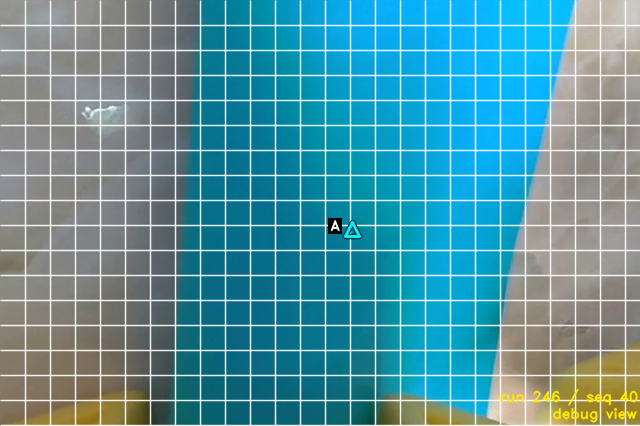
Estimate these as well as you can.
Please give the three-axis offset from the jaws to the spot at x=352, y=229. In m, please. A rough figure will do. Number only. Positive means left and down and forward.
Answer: -0.02, -0.03, 0.02
